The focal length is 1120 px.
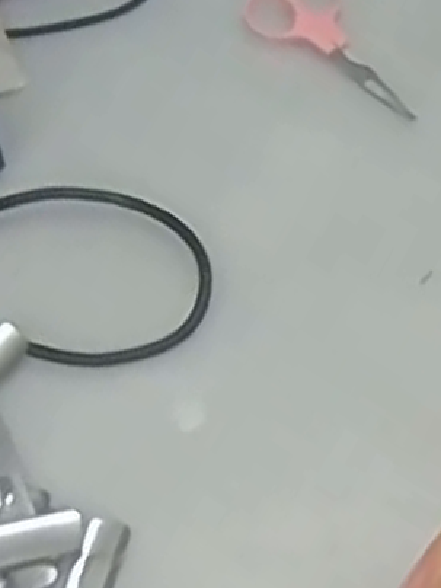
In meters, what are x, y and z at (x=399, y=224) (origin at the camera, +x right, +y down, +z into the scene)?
(0.083, -0.032, 0.514)

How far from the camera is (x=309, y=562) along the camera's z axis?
44.2cm

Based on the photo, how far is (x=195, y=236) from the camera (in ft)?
1.669

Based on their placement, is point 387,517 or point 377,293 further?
point 377,293

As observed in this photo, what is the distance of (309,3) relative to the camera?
573 millimetres

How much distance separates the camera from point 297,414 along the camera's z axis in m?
0.475

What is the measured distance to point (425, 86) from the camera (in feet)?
1.818

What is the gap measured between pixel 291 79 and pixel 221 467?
0.670ft

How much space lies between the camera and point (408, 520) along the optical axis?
0.447m

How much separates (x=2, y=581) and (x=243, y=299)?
0.498 feet

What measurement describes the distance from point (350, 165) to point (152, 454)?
0.168 meters

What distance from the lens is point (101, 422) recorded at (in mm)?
469

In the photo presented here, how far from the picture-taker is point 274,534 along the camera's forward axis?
450 millimetres

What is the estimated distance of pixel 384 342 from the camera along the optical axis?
19.18 inches

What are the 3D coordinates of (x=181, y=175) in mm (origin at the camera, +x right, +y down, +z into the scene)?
(-18, -56, 526)

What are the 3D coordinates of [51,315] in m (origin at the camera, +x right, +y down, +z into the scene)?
(-0.072, 0.008, 0.491)

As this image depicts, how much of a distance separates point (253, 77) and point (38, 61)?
0.365 feet

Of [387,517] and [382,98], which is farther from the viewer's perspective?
[382,98]

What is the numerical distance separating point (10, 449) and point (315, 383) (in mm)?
127

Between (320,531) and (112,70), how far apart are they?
256mm

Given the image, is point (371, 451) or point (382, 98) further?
point (382, 98)
